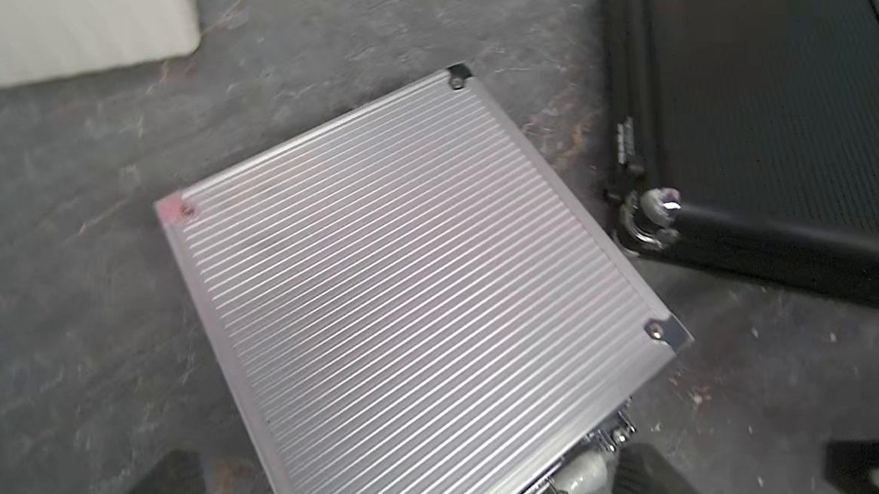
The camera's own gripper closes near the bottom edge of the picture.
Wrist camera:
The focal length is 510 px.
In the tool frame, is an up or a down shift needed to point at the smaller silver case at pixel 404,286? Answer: down
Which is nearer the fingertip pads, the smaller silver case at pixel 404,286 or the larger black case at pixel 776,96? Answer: smaller silver case
